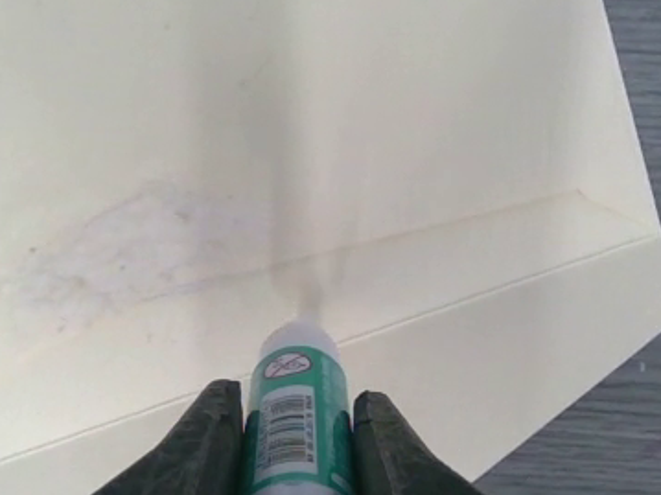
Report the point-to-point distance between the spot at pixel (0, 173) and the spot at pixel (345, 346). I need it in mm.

87 millimetres.

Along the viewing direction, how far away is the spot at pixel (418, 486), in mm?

94 millimetres.

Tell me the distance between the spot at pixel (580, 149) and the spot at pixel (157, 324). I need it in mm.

103 millimetres.

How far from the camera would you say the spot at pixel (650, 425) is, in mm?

191 millimetres.

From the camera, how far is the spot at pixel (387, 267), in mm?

181 millimetres.

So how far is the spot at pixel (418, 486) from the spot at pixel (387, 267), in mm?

90 millimetres.

